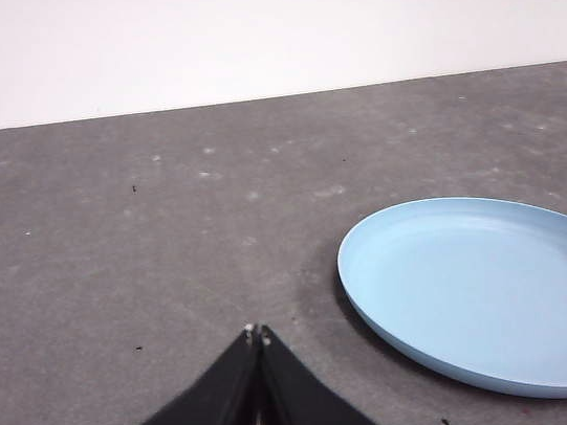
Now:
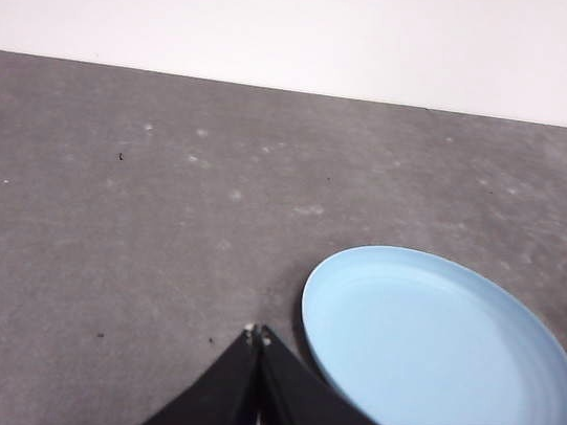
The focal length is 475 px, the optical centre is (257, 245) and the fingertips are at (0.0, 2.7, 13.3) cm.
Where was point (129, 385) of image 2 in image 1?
[175, 388]
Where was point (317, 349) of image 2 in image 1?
[368, 313]
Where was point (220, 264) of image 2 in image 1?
[249, 259]
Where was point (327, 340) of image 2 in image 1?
[378, 302]
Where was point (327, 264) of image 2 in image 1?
[356, 232]
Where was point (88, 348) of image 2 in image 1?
[128, 361]
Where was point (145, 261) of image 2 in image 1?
[172, 272]
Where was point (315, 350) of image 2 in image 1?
[367, 314]
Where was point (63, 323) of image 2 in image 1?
[100, 345]
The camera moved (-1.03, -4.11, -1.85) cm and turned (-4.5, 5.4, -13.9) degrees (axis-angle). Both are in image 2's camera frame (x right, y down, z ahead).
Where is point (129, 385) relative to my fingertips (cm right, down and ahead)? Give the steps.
In image 1: (175, 388)
Lens distortion: small
Corrected for the turn = (175, 388) rotated by (4.5, -5.4, 13.9) degrees = (102, 322)
Disparity in y = 322 - 385 = -63 px
Pixels from centre = 322 - 245 = 77 px
Depth = (focal length × move down - pixels from centre × move ahead) / disparity = (475 × (-4.11) - 77 × (-1.85)) / (-63) = (-1952.25 - (-142.45)) / (-63) = -1809.8 / (-63) = 28.7 cm
Right of the camera = (x - centre x) × depth / focal length = (129 - 257) × 28.7 / 475 = -7.7 cm
Down from the camera = (y - centre y) × depth / focal length = (385 - 245) × 28.7 / 475 = 8.5 cm
From the fingertips = (right, down, depth) - fingertips = (-7.7, 8.5, 28.7) - (0.0, 2.7, 13.3) = (-7.7, 5.8, 15.4) cm
Between the fingers? no
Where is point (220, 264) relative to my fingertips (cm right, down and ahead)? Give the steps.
In image 1: (249, 259)
Lens distortion: small
Corrected for the turn = (249, 259) rotated by (4.5, -5.4, 13.9) degrees = (206, 214)
Disparity in y = 214 - 264 = -50 px
Pixels from centre = 214 - 245 = -31 px
Depth = (focal length × move down - pixels from centre × move ahead) / disparity = (475 × (-4.11) - (-31) × (-1.85)) / (-50) = (-1952.25 - 57.35) / (-50) = -2009.6 / (-50) = 40.2 cm
Right of the camera = (x - centre x) × depth / focal length = (220 - 257) × 40.2 / 475 = -3.1 cm
Down from the camera = (y - centre y) × depth / focal length = (264 - 245) × 40.2 / 475 = 1.6 cm
From the fingertips = (right, down, depth) - fingertips = (-3.1, 1.6, 40.2) - (0.0, 2.7, 13.3) = (-3.1, -1.1, 26.9) cm
Between the fingers? no
